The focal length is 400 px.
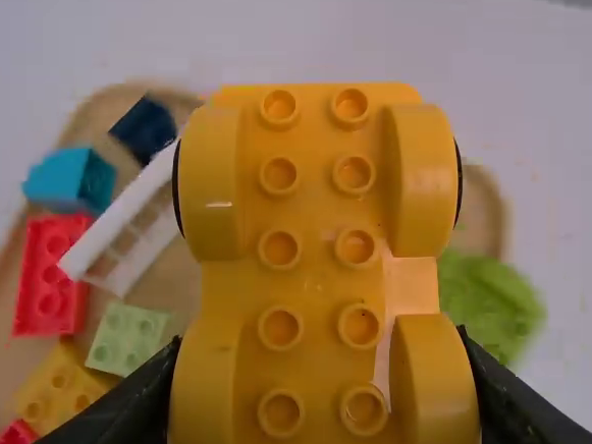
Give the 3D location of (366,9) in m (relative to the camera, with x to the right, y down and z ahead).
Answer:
(0.049, -0.148, 0.272)

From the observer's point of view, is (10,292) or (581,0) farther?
(581,0)

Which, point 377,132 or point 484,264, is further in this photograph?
point 484,264

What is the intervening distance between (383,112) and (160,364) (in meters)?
0.068

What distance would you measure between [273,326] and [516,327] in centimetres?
14.1

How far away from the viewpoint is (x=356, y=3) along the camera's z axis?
10.79 inches

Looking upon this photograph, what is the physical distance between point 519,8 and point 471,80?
7.4 cm

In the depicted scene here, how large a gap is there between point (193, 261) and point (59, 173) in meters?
0.084

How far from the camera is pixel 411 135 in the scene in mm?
77

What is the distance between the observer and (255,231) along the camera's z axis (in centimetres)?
8.3

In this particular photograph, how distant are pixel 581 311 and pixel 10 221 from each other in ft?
1.065

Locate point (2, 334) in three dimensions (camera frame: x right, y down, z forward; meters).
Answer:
(-0.156, 0.060, 0.217)

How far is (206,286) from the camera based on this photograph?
82mm

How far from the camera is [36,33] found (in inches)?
10.96

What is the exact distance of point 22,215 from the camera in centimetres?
23.7

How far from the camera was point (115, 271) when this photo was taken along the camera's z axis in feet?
0.703

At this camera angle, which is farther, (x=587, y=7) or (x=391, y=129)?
(x=587, y=7)

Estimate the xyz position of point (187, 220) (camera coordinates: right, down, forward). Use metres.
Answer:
(-0.021, 0.000, 0.077)

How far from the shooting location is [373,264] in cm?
8.1

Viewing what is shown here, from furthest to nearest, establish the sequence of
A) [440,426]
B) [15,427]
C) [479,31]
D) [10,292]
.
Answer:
[479,31], [10,292], [15,427], [440,426]

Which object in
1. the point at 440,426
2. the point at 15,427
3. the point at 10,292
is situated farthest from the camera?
the point at 10,292

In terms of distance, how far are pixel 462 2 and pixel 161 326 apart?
0.284 metres

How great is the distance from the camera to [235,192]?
75 mm
